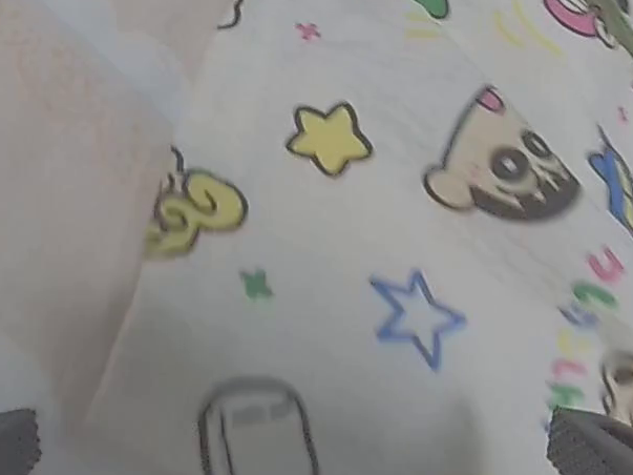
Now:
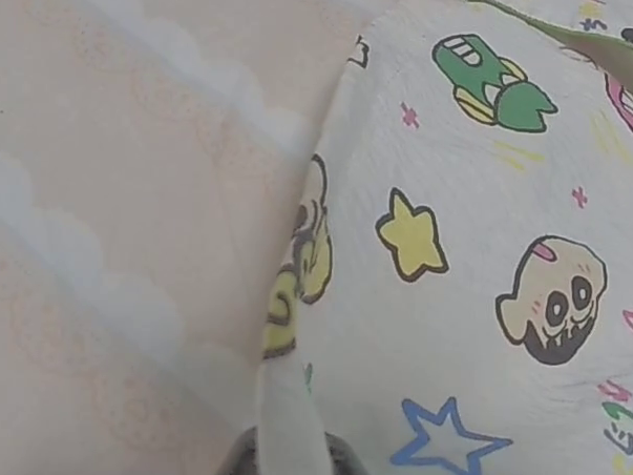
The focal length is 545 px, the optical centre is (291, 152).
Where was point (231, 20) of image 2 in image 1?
out of view
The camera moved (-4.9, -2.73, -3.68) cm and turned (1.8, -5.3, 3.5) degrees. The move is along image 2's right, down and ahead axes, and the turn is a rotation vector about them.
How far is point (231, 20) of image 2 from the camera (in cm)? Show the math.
Match in image 1: out of view, so can't triangulate
Estimated depth: about 20.5 cm
